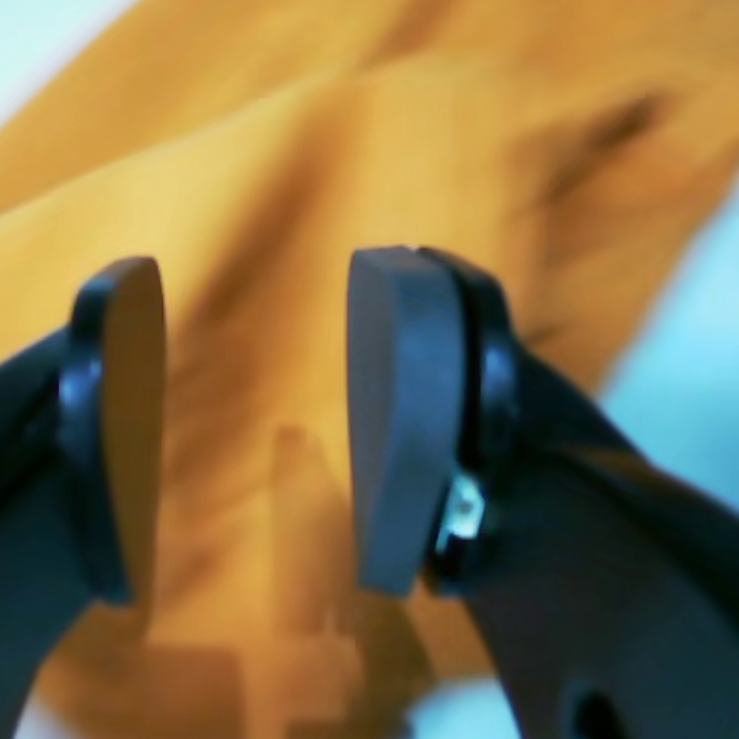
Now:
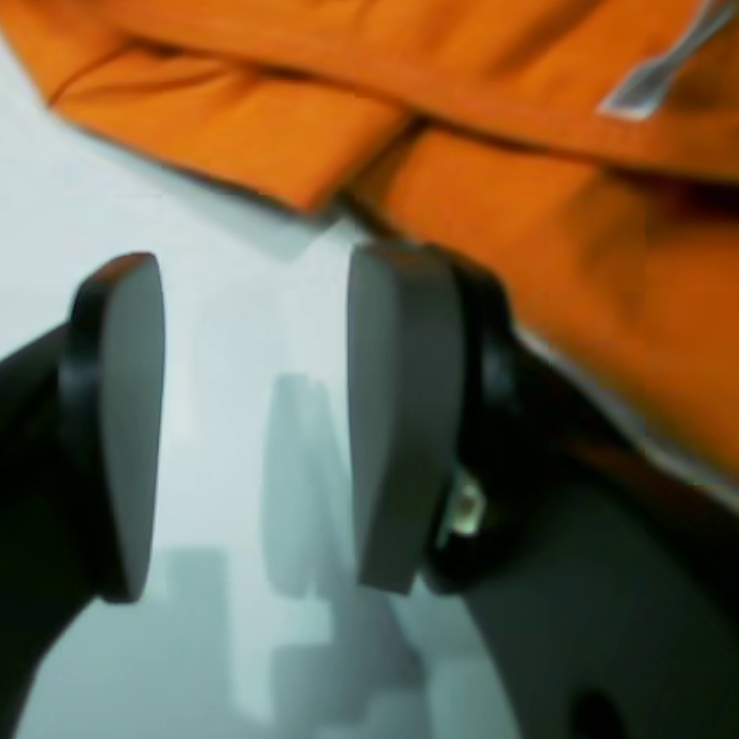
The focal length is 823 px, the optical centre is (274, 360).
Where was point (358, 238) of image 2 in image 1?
out of view
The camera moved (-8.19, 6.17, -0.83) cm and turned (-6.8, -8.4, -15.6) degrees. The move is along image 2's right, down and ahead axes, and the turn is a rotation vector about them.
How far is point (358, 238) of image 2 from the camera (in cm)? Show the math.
Same point in image 1: out of view, so can't triangulate
Depth ≈ 19.0 cm
